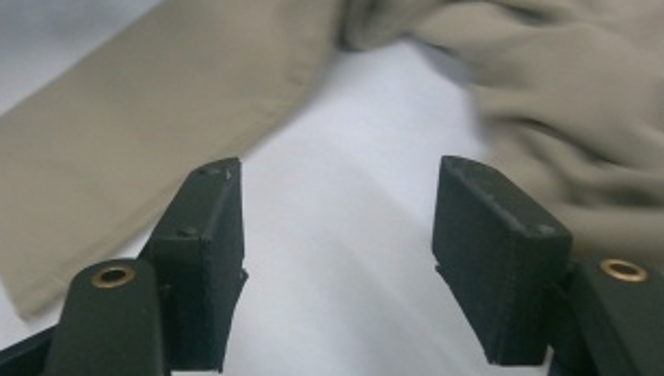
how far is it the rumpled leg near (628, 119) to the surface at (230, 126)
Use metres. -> roughly 0.142 m
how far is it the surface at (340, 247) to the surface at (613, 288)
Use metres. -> roughly 0.106 m
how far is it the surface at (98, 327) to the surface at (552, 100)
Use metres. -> roughly 0.147 m
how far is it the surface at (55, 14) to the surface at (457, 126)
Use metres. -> roughly 0.233 m
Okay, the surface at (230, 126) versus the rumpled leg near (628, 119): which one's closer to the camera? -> the rumpled leg near (628, 119)
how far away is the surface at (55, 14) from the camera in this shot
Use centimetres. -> roughly 26.2 cm
